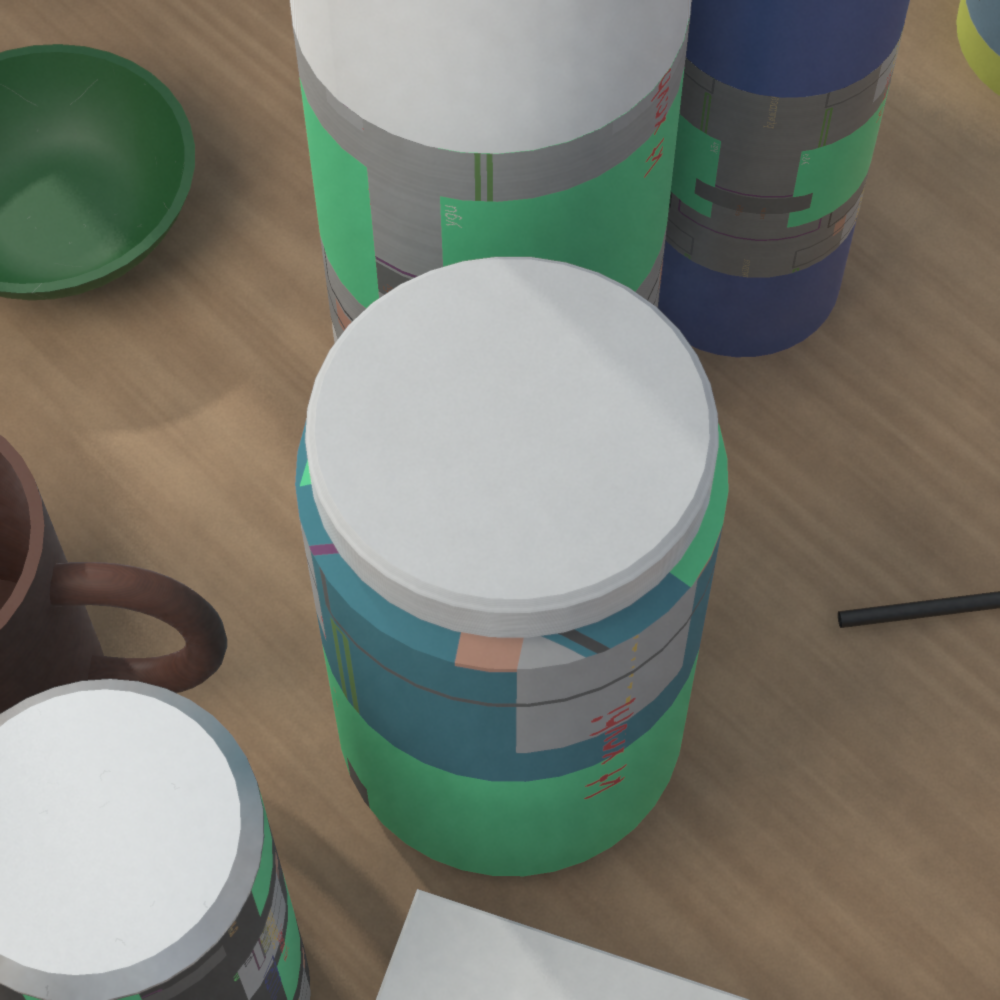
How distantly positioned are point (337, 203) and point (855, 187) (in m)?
0.145

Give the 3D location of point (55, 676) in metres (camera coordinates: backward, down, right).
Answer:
(-0.508, 0.042, -0.105)

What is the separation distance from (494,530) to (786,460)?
199 millimetres

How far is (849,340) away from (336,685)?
0.204 metres

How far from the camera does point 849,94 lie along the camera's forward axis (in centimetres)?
51.3

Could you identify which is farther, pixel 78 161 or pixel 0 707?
pixel 78 161

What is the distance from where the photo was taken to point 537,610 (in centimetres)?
40.5

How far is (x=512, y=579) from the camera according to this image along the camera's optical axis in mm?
407

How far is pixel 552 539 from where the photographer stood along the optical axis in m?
0.411

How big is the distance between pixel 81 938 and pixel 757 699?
0.215 m

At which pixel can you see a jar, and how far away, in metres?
[511,556], 0.409 metres

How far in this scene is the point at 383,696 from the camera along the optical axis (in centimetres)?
45.5

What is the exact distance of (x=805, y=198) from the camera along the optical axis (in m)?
0.545

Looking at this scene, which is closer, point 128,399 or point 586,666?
point 586,666

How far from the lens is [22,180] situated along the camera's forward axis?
0.635 metres

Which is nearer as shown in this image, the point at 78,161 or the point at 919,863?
the point at 919,863

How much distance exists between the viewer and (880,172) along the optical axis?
0.640m

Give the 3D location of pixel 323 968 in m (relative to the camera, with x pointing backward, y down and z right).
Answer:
(-0.525, 0.115, -0.043)
